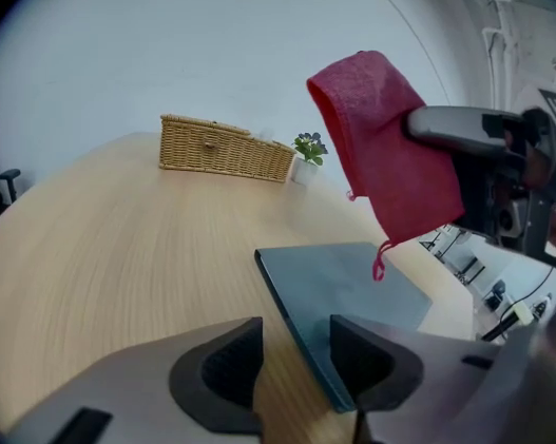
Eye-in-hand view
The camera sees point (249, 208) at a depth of 25.8 centimetres.
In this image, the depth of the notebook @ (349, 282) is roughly 16.3 centimetres.
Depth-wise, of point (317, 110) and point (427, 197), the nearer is point (427, 197).
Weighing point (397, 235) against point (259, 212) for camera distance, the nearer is point (397, 235).
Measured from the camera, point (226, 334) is 5.0 centimetres away.
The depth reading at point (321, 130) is 89.2 centimetres.
